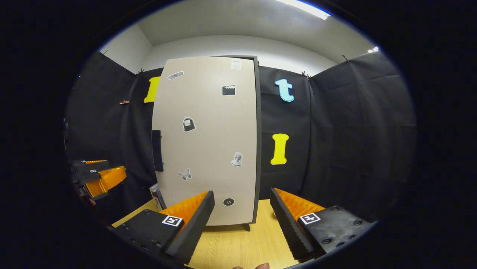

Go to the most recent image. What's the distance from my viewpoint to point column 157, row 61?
about 705 mm
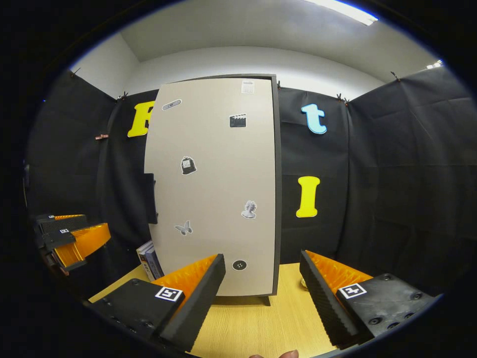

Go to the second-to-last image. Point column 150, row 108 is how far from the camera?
about 729 mm
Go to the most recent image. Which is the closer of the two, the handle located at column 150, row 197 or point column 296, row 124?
the handle located at column 150, row 197
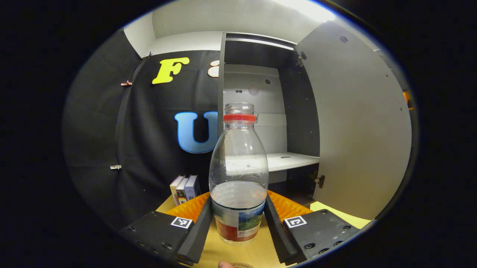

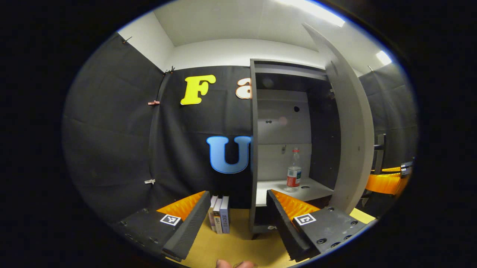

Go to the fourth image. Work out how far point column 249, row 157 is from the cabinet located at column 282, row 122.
about 345 mm
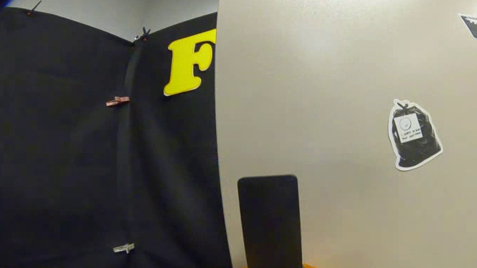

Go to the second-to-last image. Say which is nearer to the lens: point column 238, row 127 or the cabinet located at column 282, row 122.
the cabinet located at column 282, row 122
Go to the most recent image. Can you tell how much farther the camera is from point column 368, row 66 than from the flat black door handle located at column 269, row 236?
about 32 mm
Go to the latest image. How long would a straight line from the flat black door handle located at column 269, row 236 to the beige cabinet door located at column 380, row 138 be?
about 103 mm
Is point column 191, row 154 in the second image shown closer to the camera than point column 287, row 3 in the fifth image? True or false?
false
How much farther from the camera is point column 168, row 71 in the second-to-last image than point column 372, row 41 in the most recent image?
720 mm
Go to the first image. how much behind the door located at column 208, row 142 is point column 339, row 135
about 302 mm
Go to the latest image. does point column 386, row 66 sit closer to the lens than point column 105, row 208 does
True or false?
true
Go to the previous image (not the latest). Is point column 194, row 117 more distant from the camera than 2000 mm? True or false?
false
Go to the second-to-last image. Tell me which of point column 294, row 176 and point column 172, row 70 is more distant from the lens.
point column 172, row 70
